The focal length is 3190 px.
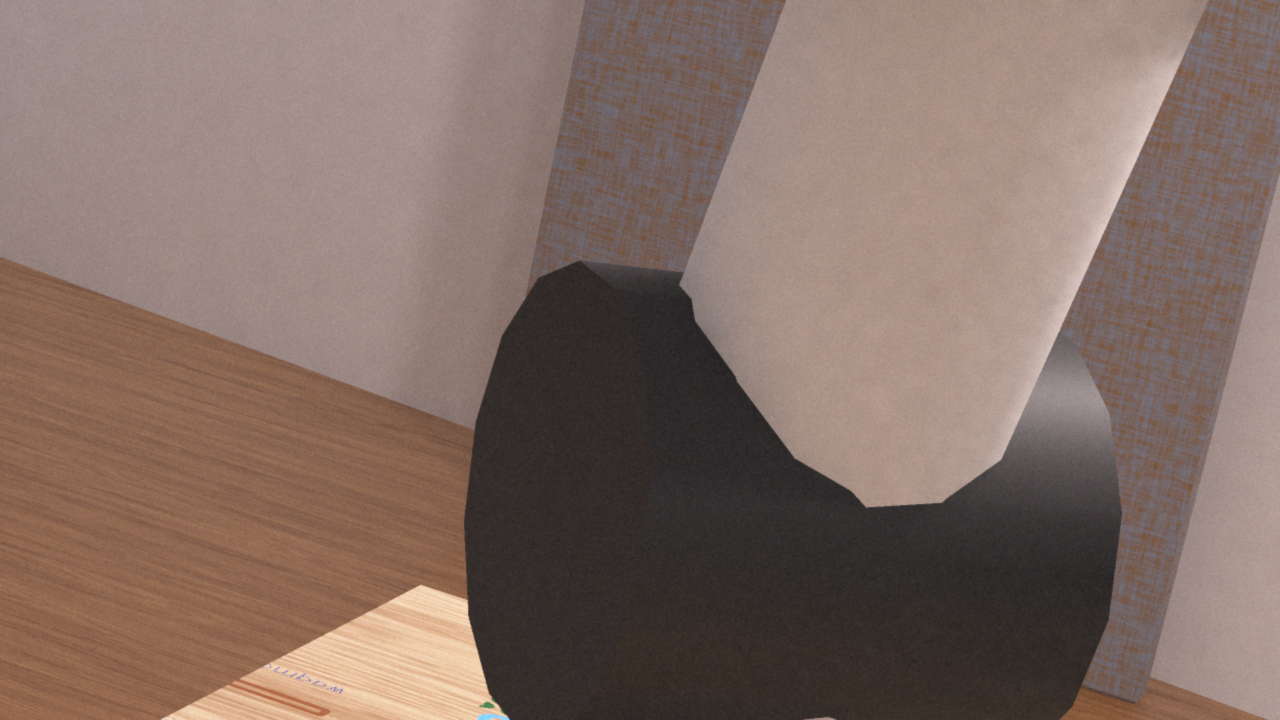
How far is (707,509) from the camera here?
62.1 cm

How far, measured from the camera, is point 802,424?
0.63 meters

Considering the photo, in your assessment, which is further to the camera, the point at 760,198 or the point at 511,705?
the point at 511,705

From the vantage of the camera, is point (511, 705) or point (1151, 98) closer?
point (1151, 98)

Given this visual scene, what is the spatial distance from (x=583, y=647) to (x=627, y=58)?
336.4 centimetres

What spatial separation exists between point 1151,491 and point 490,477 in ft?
10.48

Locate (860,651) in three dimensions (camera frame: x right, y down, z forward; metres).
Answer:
(0.045, 0.059, 0.643)

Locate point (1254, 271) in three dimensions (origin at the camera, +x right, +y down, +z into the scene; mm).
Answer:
(746, -107, 3867)

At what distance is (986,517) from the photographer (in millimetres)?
646

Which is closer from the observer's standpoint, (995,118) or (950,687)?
(995,118)

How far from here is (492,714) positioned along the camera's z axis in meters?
1.08

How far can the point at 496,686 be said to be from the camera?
67.9 centimetres

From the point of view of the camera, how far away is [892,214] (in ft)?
1.98

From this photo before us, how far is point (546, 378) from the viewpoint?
0.67m

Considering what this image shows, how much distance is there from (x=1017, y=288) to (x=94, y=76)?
4.22m

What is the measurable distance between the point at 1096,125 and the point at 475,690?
1.807 ft

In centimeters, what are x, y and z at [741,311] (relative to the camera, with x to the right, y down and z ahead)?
(2.0, -1.0, 62.9)

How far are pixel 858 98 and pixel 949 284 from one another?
0.04 m

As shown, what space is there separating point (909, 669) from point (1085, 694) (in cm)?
327.3

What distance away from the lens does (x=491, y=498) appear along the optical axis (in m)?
0.69

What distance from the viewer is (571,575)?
2.123ft
